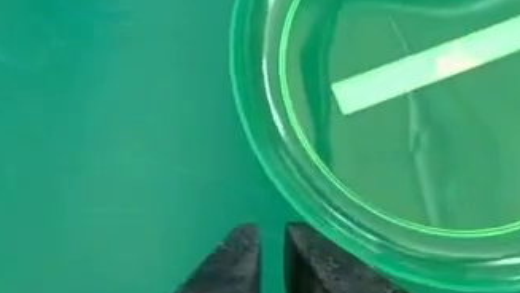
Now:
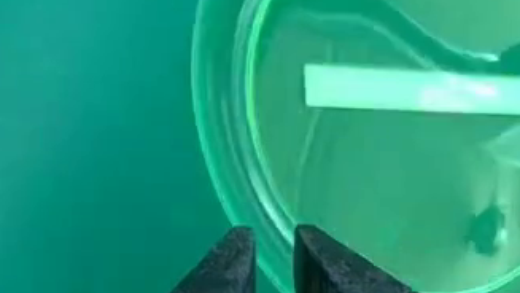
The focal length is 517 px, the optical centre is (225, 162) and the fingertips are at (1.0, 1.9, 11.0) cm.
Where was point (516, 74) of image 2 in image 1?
[516, 13]
